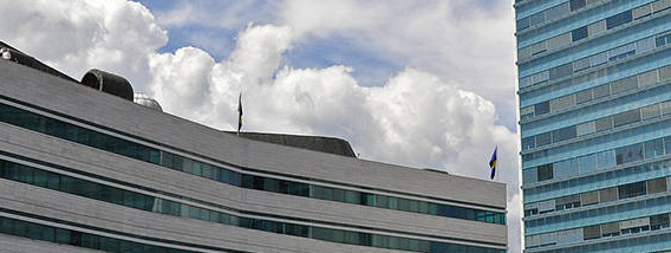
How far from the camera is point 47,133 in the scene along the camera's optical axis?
54.8 m

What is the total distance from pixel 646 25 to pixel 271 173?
35.1m

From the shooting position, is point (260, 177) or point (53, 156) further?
point (260, 177)

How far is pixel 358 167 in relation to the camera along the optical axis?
73198 mm

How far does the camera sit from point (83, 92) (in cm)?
5731

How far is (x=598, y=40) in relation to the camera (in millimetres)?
77201

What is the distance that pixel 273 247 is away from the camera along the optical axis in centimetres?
6741

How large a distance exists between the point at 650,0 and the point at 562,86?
10.8 meters

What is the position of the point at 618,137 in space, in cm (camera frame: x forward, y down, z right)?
(7391, 104, 2487)

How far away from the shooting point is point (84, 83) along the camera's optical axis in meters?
63.9

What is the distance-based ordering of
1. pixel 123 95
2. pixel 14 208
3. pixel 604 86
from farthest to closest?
pixel 604 86, pixel 123 95, pixel 14 208

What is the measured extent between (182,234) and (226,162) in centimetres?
752

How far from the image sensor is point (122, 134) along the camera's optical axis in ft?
195

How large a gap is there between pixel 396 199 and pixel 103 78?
90.9 ft

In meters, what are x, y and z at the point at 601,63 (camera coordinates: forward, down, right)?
(76.54, -5.68, 24.15)

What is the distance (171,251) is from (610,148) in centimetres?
3944

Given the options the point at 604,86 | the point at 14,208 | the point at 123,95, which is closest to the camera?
the point at 14,208

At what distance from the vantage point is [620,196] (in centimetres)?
7284

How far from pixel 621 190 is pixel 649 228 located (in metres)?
4.11

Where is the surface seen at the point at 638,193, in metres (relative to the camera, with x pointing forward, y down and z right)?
(71.63, 5.75, 25.90)

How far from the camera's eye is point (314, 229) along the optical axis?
70.0 m

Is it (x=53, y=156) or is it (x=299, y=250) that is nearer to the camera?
(x=53, y=156)

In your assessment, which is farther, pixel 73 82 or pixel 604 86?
pixel 604 86
